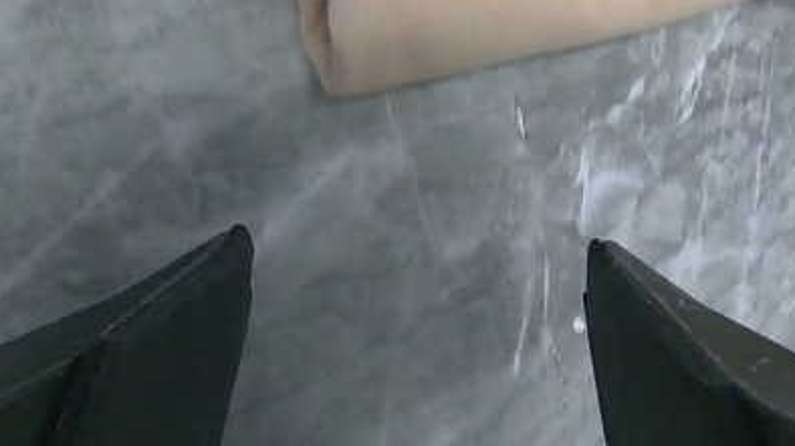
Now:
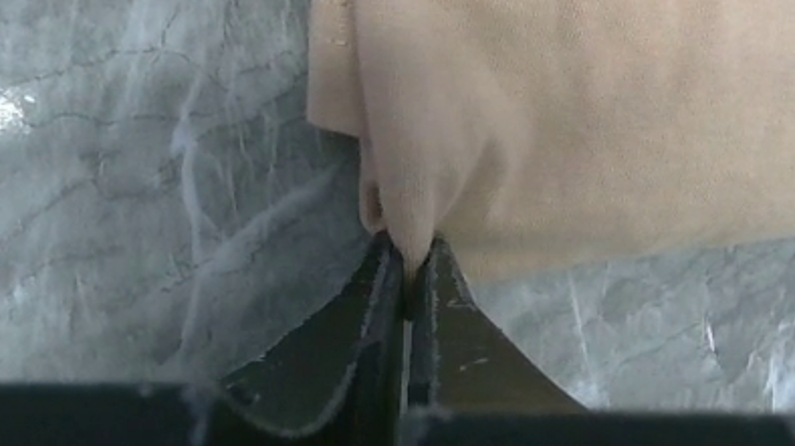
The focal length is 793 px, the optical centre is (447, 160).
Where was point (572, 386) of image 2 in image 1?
[376, 145]
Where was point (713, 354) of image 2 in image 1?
[523, 138]
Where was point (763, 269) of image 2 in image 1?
[575, 65]
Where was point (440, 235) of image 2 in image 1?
moved
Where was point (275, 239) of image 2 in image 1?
out of view
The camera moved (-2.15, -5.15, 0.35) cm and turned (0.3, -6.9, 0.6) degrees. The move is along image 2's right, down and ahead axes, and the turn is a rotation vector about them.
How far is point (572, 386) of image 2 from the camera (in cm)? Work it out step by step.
Same point in image 1: (376, 145)
Lens distortion: small
With the camera's turn undone = (376, 145) rotated by (-0.3, 6.9, -0.6) degrees = (472, 149)
Disparity in y = 149 − 386 = -237 px
Pixels from centre = 149 − 160 = -11 px
Depth = (focal length × move down − pixels from centre × move ahead) / disparity = (793 × (-5.15) − (-11) × 0.35) / (-237) = (-4083.95 − (-3.85)) / (-237) = -4080.1 / (-237) = 17.2 cm
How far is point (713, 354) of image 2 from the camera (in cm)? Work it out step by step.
Same point in image 1: (523, 138)
Lens distortion: small
With the camera's turn undone = (523, 138) rotated by (-0.3, 6.9, -0.6) degrees = (621, 140)
Disparity in y = 140 − 354 = -214 px
Pixels from centre = 140 − 160 = -20 px
Depth = (focal length × move down − pixels from centre × move ahead) / disparity = (793 × (-5.15) − (-20) × 0.35) / (-214) = (-4083.95 − (-7)) / (-214) = -4076.95 / (-214) = 19.1 cm
